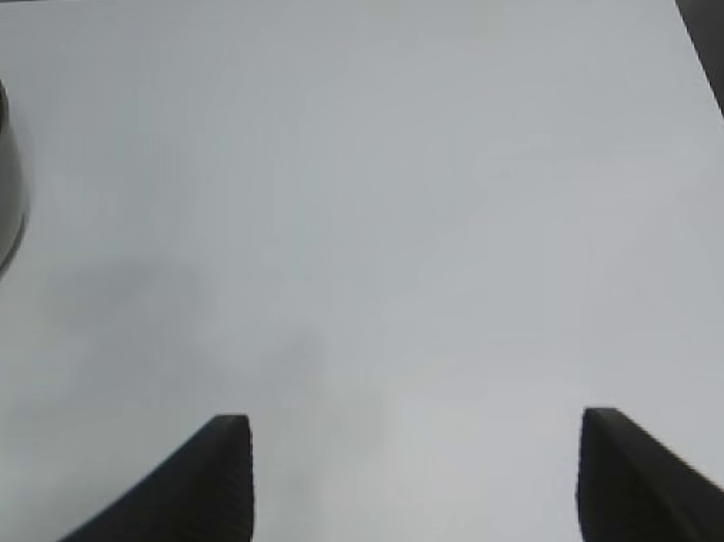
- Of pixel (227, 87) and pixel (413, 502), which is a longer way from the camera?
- pixel (227, 87)
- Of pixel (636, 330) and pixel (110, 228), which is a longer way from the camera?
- pixel (110, 228)
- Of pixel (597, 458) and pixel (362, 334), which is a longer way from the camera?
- pixel (362, 334)
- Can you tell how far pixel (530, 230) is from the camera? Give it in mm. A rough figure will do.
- about 444 mm
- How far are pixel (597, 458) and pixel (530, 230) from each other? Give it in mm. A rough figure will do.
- about 347 mm
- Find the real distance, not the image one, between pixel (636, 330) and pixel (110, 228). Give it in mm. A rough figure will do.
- about 319 mm
